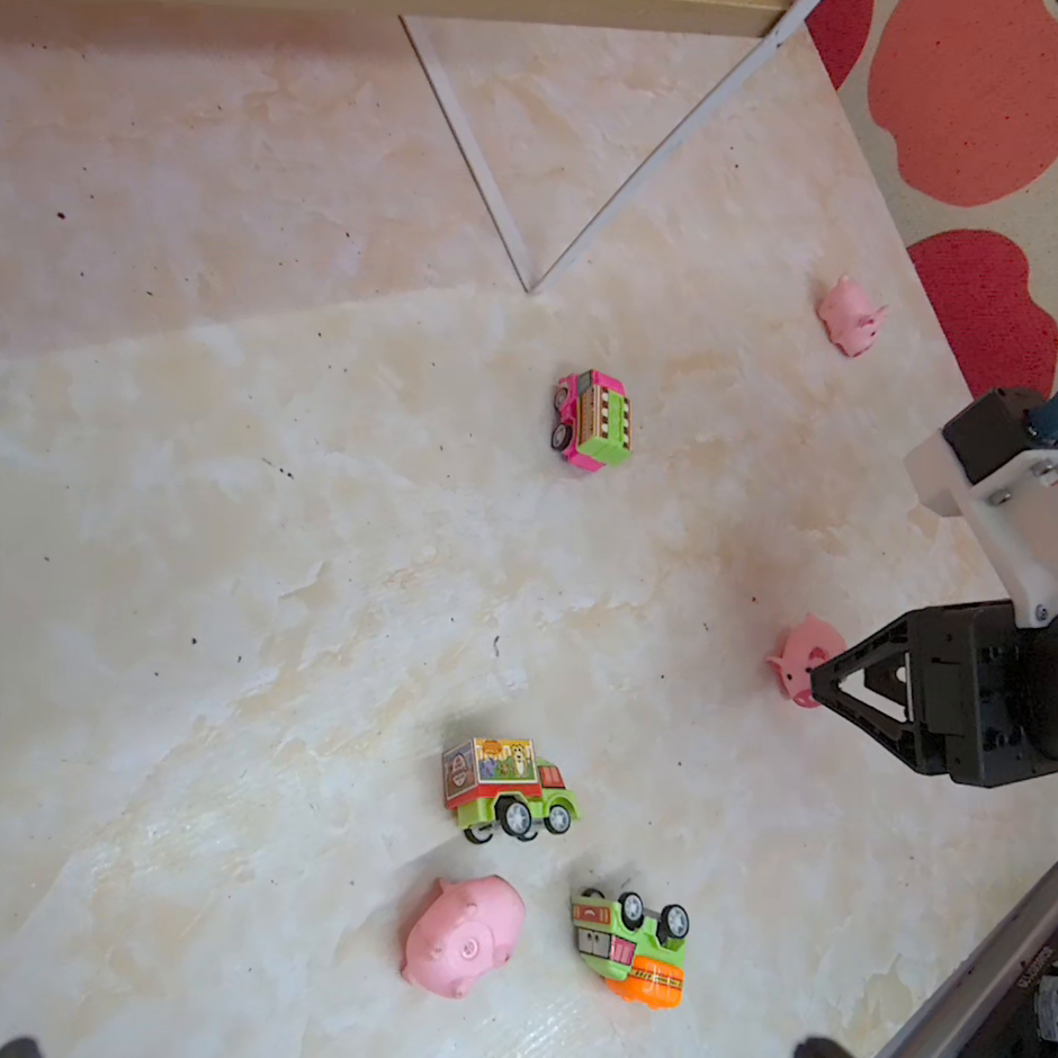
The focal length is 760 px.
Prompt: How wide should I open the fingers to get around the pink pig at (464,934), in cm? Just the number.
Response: 3.5

